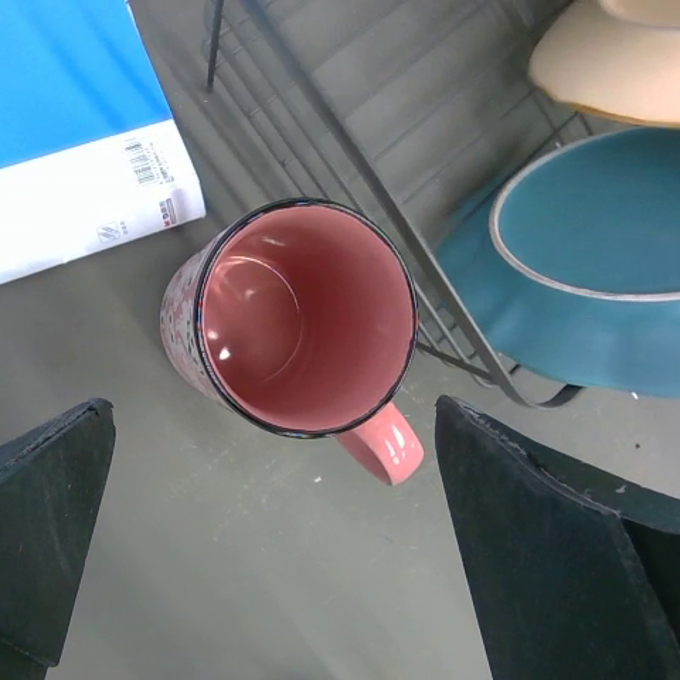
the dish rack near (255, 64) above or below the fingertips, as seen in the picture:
above
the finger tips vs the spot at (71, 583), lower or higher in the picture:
higher
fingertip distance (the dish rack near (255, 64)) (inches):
9
